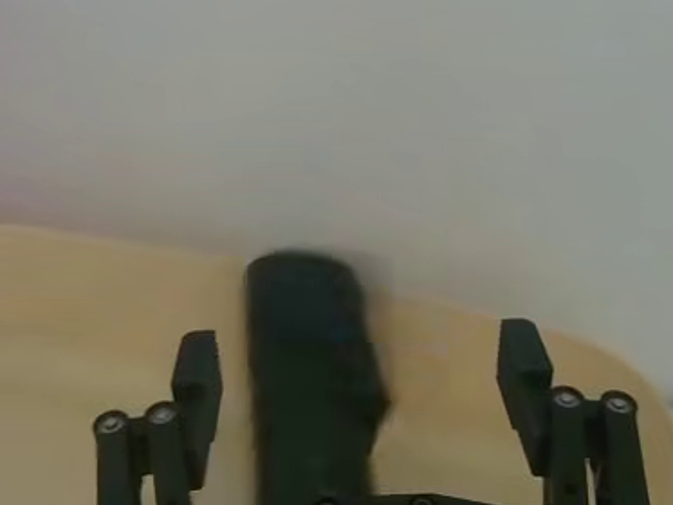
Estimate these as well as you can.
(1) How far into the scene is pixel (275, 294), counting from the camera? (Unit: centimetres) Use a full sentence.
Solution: By my estimate, pixel (275, 294) is 33.5 cm from the camera.
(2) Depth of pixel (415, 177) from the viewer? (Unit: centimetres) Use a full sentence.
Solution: The camera's distance to pixel (415, 177) comes out to 35.4 cm.
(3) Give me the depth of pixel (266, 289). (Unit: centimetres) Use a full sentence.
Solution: The camera is separated from pixel (266, 289) by 33.6 cm.
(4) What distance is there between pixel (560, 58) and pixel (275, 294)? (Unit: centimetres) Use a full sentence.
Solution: Taking depth into account, pixel (560, 58) and pixel (275, 294) are 16.5 cm apart.
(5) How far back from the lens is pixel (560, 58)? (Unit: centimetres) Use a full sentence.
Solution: The depth of pixel (560, 58) is 29.5 cm.
